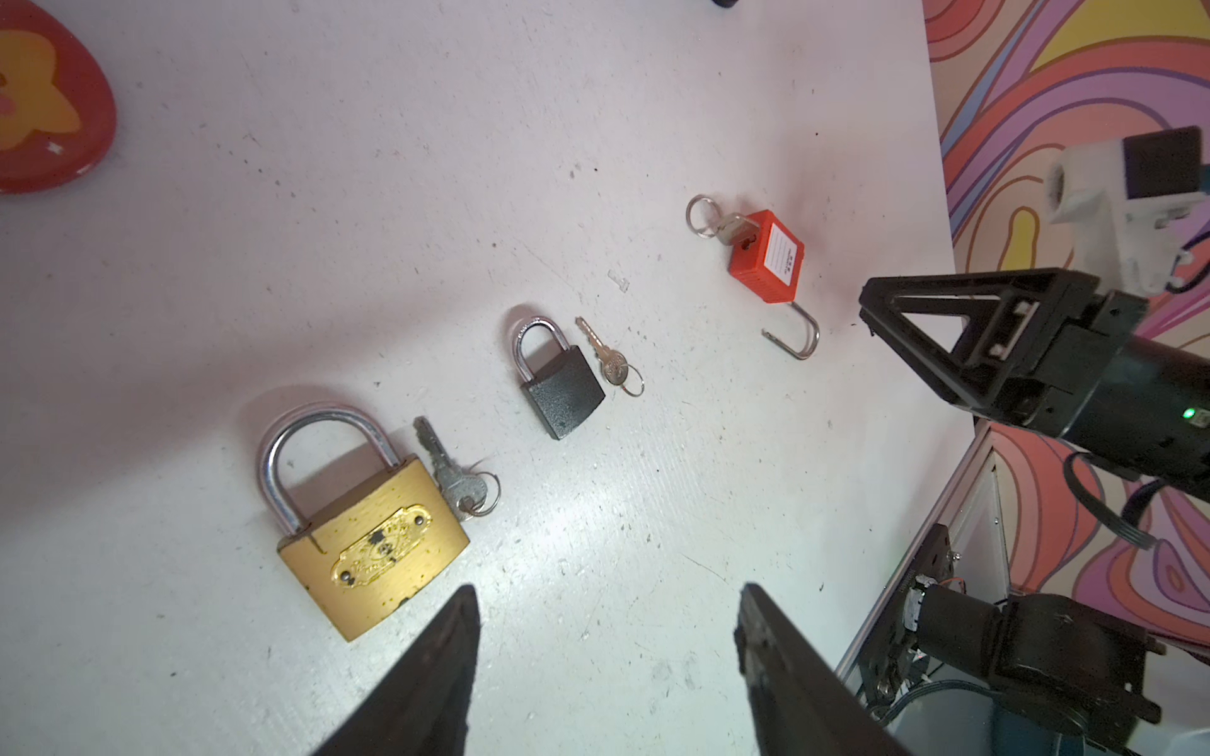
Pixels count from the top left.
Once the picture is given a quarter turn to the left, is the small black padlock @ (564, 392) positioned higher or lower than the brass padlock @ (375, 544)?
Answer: higher
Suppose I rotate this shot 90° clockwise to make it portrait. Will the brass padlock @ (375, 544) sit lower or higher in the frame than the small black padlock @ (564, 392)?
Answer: higher
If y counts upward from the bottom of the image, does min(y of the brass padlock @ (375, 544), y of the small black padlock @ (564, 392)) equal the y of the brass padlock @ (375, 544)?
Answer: yes
